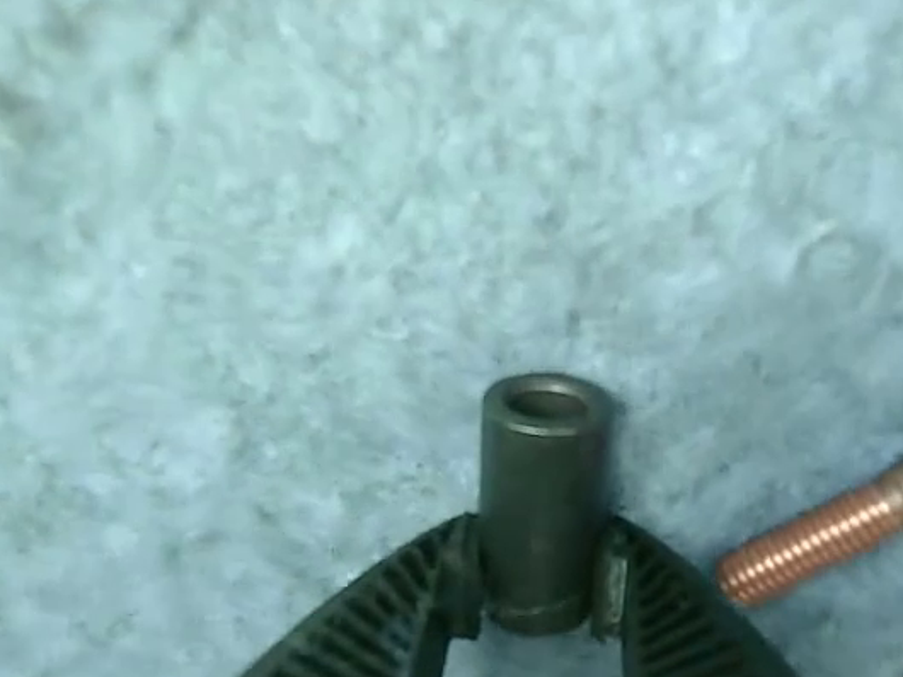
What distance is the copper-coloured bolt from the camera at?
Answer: 10.6 cm.
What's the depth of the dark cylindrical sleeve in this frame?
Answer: 9.8 cm.
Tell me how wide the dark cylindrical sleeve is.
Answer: 1.9 cm.
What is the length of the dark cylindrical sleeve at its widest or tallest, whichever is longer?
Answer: 3.7 cm.
